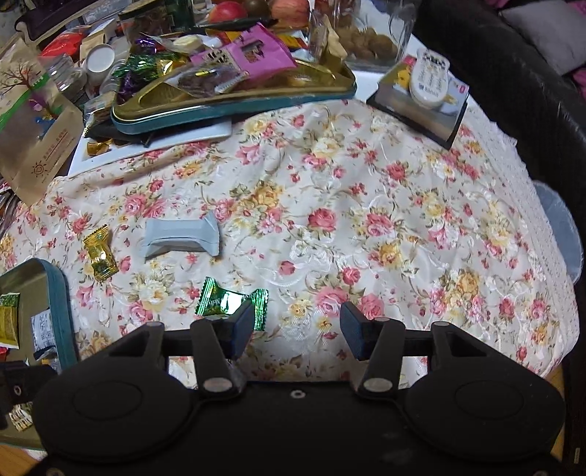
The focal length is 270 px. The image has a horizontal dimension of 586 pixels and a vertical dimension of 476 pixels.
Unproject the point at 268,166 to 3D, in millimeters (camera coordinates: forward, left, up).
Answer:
(266, 31, 75)

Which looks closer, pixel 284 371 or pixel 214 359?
pixel 214 359

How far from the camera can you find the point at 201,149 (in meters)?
0.28

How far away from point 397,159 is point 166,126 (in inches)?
10.32

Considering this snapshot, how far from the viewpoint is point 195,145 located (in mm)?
272

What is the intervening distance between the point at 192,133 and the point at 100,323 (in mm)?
223

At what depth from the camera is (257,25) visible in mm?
253

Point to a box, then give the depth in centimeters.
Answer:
[428,80], 26.4 centimeters

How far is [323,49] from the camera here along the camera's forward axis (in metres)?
0.28

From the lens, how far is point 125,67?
24.0 cm

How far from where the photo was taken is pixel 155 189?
263 mm

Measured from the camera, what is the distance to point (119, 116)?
0.23 metres

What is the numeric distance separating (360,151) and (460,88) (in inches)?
8.89

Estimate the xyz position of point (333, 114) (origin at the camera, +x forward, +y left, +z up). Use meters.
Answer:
(0.289, -0.038, 0.145)

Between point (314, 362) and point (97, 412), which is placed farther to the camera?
point (314, 362)

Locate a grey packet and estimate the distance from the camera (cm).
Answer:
(181,234), 21.9 cm

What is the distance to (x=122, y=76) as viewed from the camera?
0.24 m

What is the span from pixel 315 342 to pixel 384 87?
1.013 ft

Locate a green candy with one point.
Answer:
(227,301)

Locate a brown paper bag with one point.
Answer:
[36, 128]

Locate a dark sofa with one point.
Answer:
(512, 73)

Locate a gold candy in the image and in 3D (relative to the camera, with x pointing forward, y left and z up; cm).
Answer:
[99, 252], at (21.7, 19.8, -1.2)
